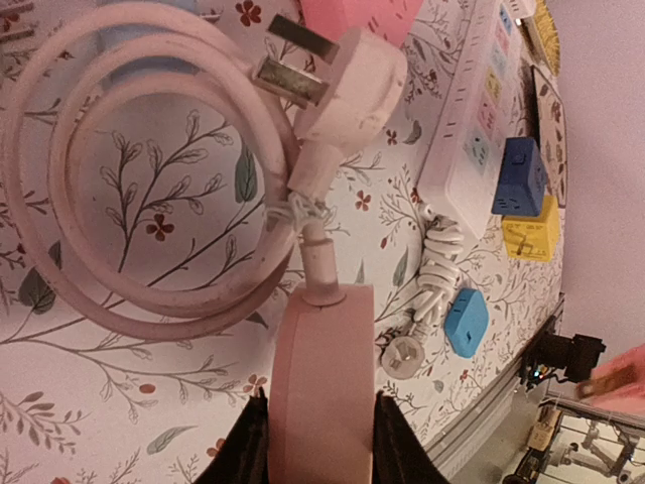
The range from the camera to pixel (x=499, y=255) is 37.5 centimetres.
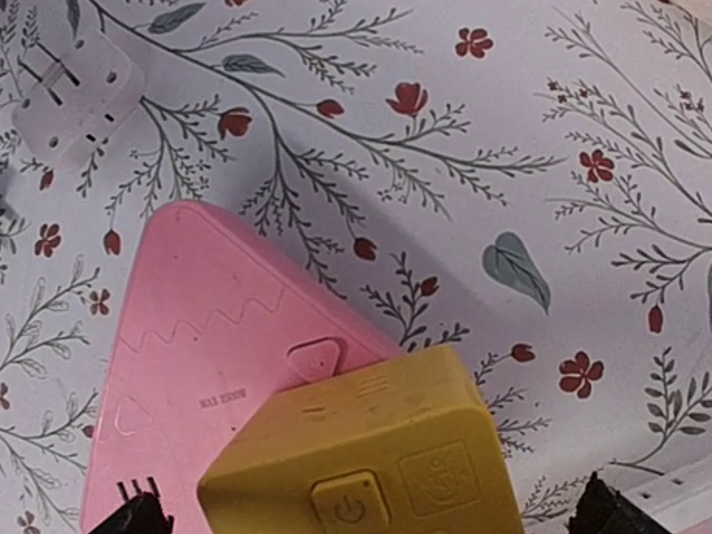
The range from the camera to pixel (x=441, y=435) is 9.1 centimetres.
